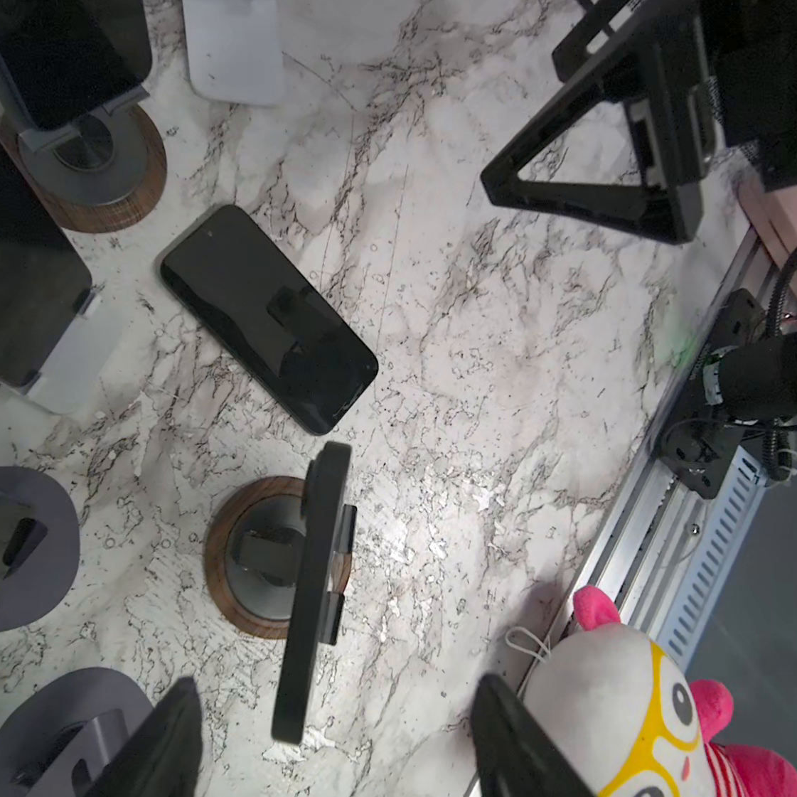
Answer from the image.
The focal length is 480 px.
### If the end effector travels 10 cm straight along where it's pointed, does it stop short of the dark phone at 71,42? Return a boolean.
true

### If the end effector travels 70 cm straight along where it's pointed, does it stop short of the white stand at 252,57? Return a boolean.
false

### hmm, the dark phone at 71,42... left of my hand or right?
left

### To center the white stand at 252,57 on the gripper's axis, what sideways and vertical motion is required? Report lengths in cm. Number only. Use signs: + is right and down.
[-5.3, -15.8]

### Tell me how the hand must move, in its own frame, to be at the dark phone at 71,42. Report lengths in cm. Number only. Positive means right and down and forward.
[-11.6, -13.8, 20.7]

